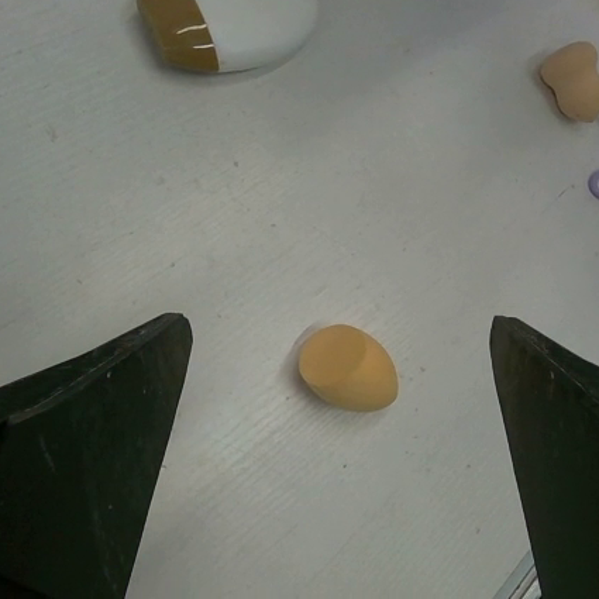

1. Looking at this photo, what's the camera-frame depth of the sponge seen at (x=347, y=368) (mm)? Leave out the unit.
271
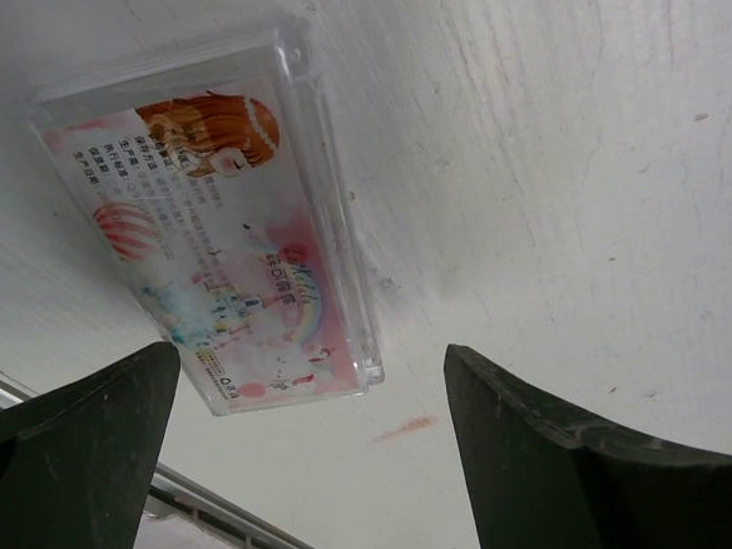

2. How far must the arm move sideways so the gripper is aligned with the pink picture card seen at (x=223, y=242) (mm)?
left by 21
